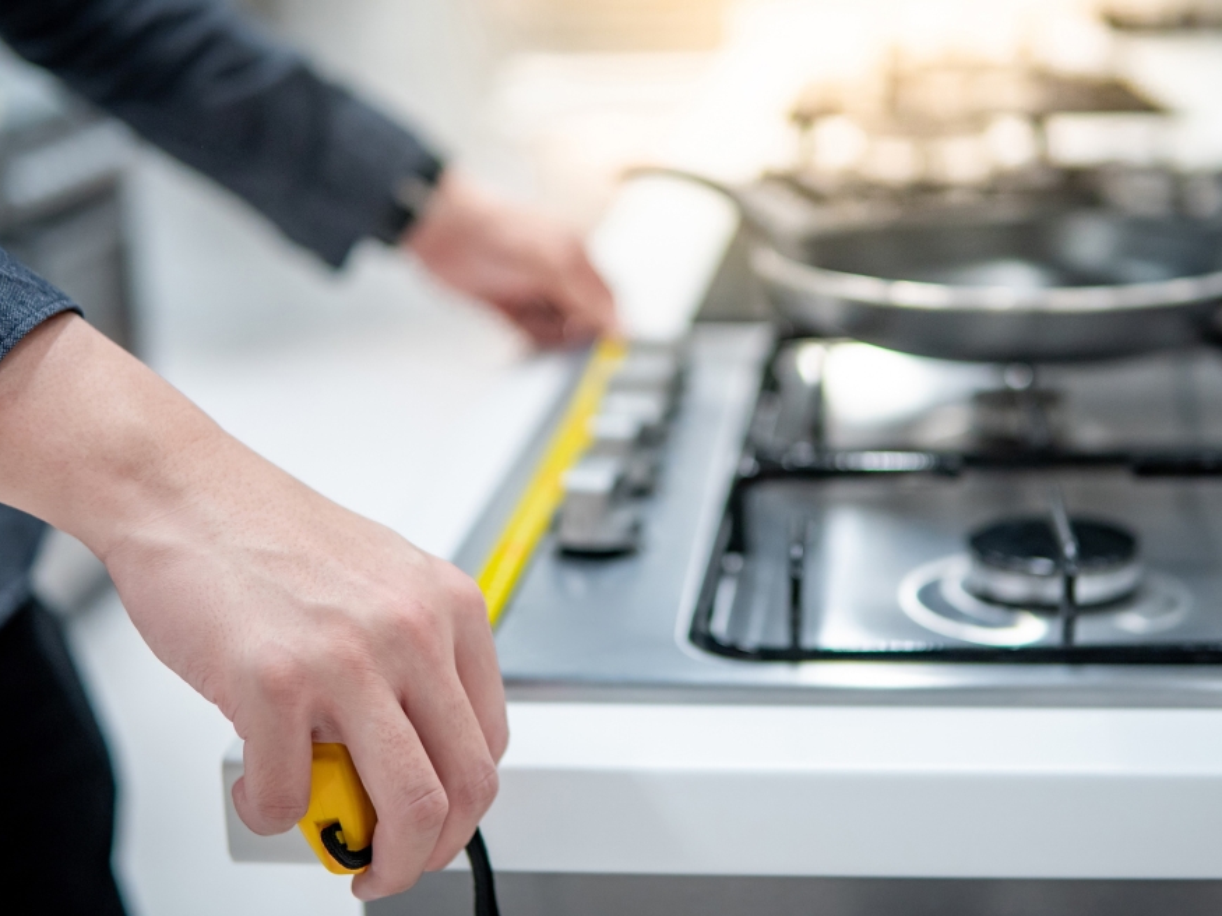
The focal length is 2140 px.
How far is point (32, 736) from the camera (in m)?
1.11
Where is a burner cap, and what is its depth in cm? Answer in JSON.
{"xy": [1039, 562], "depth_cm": 85.0}
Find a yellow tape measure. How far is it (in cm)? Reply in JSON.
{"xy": [495, 578], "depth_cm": 88.1}
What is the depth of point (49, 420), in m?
0.71
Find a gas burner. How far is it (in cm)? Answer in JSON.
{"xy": [1024, 624], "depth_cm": 84.8}
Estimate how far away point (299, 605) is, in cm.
69.5
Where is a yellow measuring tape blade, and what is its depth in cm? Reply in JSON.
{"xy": [546, 482], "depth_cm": 98.7}
